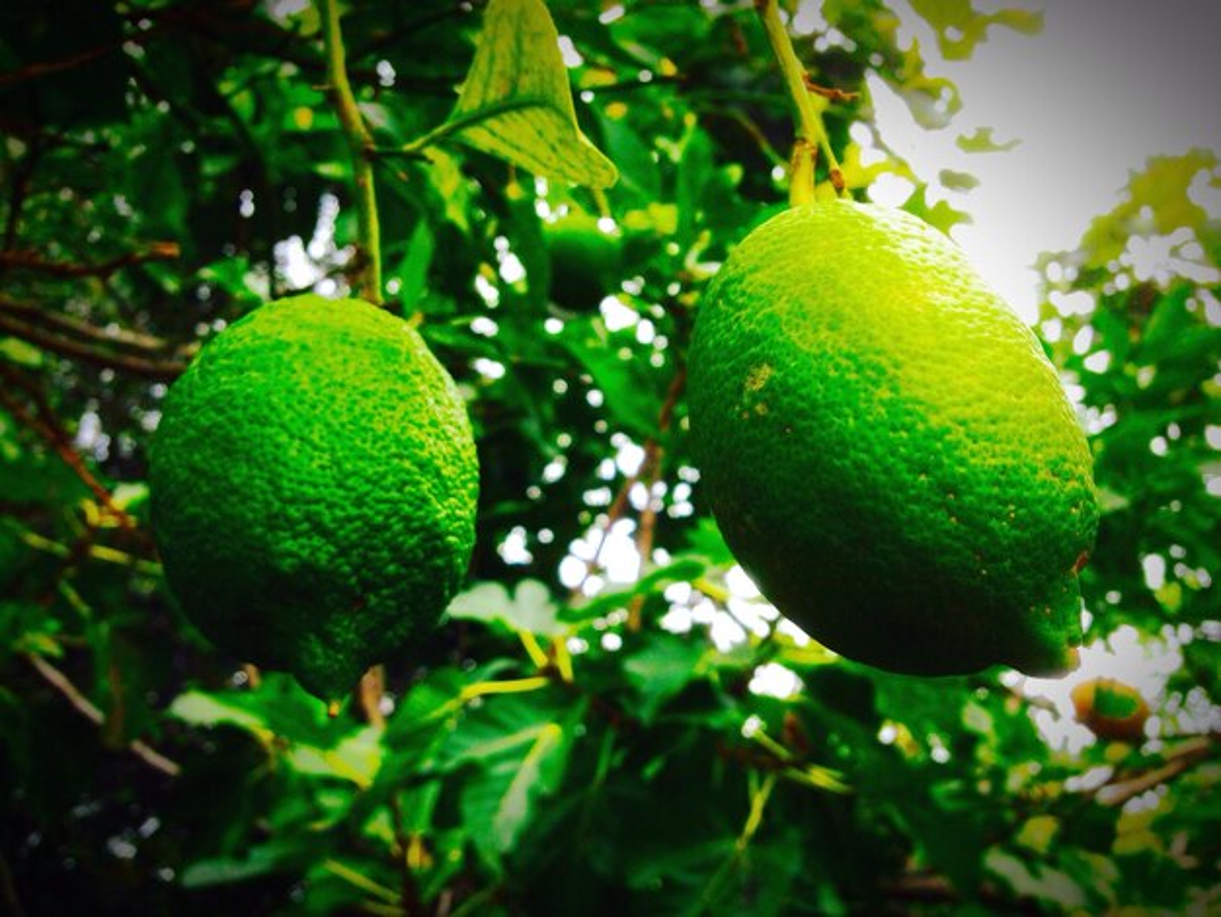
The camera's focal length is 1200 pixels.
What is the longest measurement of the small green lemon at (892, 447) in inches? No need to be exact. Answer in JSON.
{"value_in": 3}
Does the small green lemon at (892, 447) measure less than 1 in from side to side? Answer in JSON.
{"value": false}
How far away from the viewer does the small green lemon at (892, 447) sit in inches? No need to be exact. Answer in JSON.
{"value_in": 8}
